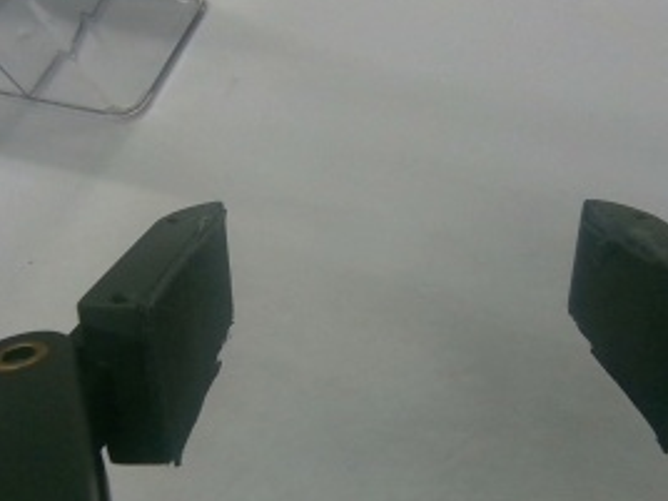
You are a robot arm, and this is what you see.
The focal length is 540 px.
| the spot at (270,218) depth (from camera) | 15.5 cm |
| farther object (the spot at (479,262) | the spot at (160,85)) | the spot at (160,85) |
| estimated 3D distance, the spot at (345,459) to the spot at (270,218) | 6.8 cm |
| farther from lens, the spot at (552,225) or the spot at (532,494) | the spot at (552,225) |
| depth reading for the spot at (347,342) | 13.5 cm |
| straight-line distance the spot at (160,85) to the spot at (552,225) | 13.3 cm |
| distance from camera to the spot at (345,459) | 12.3 cm |
